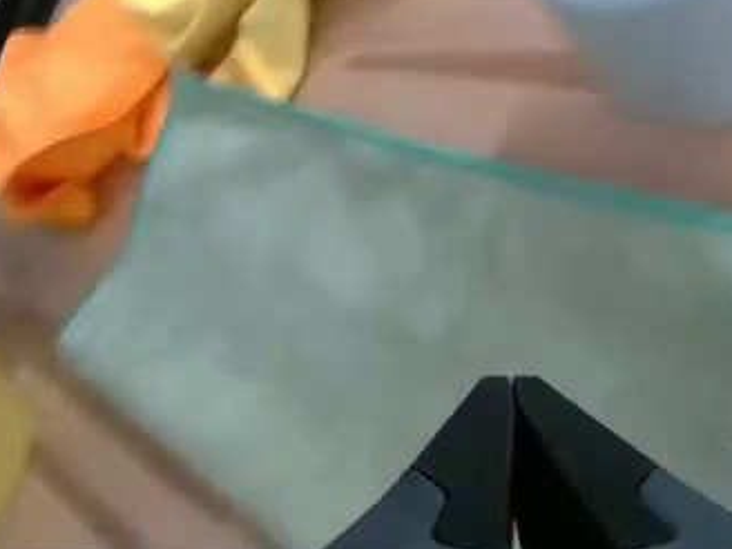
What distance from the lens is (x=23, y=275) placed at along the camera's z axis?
21.01 inches

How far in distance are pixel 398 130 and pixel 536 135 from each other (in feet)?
0.250

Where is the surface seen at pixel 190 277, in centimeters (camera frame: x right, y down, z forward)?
(-9.3, 0.2, 40.5)

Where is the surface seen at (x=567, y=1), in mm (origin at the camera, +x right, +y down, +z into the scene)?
(60, -81, 208)

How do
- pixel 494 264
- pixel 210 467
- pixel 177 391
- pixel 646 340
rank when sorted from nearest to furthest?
pixel 646 340 < pixel 494 264 < pixel 210 467 < pixel 177 391

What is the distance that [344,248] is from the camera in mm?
336

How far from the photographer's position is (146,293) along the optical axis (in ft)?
1.406

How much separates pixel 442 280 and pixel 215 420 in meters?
0.137

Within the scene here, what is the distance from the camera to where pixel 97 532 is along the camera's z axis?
38.2 cm

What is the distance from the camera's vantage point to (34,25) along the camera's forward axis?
2.224 ft

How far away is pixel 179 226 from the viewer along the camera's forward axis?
0.430 meters

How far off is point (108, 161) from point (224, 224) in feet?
0.446

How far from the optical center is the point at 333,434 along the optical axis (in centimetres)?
30.2

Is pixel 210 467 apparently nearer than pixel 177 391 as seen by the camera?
Yes

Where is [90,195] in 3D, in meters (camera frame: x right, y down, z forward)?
(-0.178, -0.052, 0.494)

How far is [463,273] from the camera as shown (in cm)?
28.7

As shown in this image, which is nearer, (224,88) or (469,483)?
(469,483)

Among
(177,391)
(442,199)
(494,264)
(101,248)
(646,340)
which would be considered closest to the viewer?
(646,340)

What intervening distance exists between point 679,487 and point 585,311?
186 millimetres

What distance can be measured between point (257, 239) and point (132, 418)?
0.117m

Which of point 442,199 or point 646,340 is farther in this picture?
point 442,199

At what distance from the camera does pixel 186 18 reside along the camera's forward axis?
1.448ft

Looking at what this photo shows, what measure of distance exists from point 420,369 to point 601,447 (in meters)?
0.209
